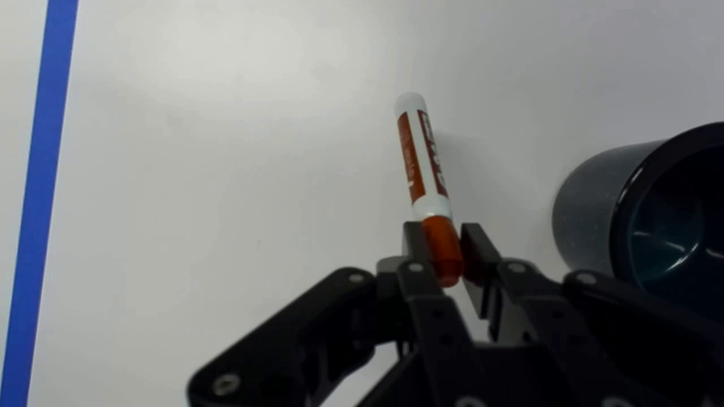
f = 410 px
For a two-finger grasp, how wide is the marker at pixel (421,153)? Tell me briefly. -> About 15 mm.
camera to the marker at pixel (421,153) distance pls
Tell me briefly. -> Roughly 198 mm from the viewpoint.
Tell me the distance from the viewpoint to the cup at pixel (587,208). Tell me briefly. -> 218 mm, roughly.
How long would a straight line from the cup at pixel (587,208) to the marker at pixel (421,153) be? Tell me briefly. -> approx 96 mm
